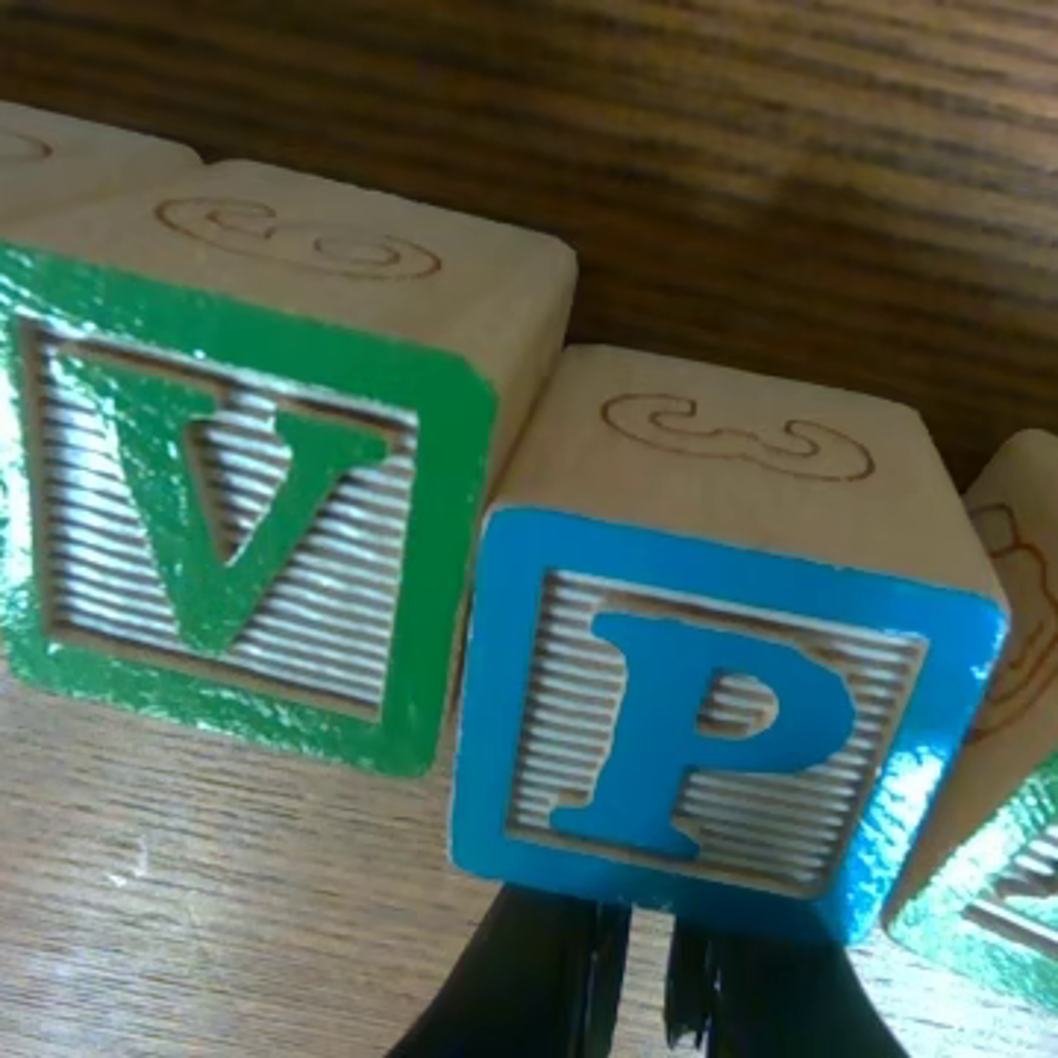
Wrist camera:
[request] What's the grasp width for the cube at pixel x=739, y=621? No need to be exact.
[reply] 3 cm
